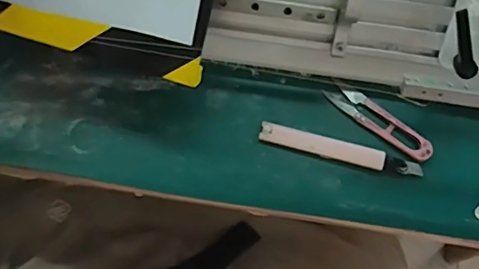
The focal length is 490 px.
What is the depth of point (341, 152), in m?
0.397
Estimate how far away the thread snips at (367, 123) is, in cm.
41.1
